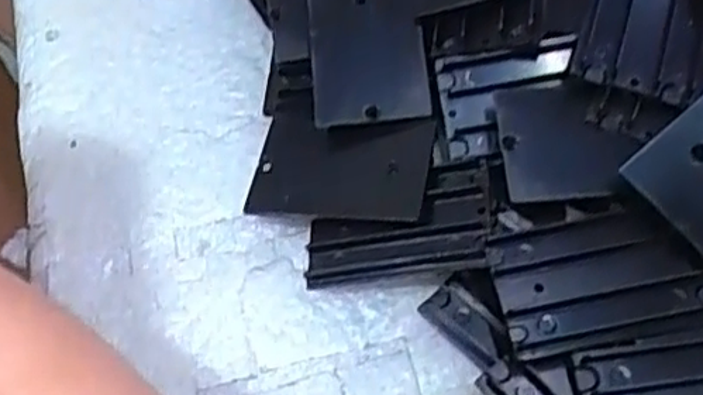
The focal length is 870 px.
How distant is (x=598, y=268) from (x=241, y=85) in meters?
0.135

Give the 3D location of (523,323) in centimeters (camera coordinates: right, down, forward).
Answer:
(4.5, 3.3, 23.0)

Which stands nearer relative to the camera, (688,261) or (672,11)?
(688,261)

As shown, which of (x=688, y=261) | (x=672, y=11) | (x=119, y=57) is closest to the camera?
(x=688, y=261)

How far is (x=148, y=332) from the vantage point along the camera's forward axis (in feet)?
0.827

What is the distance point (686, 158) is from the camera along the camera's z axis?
23.0 cm

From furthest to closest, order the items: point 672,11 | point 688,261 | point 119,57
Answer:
point 119,57, point 672,11, point 688,261

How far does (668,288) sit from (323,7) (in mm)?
137

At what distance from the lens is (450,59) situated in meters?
0.268

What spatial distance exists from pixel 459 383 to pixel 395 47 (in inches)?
4.09

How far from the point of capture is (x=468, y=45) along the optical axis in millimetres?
266

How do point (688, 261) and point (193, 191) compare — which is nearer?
point (688, 261)

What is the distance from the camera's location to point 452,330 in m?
0.245

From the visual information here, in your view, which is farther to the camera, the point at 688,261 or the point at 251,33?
the point at 251,33

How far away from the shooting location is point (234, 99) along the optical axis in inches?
11.56

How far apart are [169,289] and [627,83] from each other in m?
0.145

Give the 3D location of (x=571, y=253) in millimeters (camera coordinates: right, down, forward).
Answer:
(59, 15, 235)

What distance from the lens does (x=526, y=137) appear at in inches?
9.83

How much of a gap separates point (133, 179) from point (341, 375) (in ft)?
0.311

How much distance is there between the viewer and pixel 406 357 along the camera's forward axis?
24.7cm

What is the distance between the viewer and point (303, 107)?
27.6cm

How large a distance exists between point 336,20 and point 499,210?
0.086 meters

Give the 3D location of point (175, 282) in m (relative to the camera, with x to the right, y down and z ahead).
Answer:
(-0.053, 0.026, 0.261)
